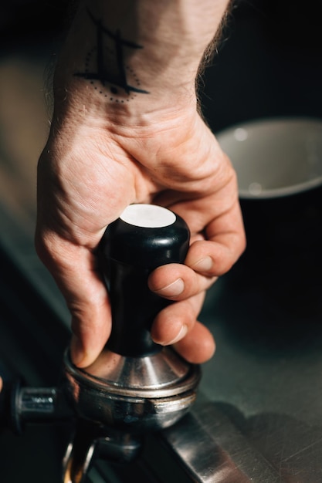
width (the black tamper handle seen at 134,268) (centimetres): 4
the stainless steel tamper base max extent (centimetres): 6
the stainless steel tamper base depth (from camera) (centimetres): 42
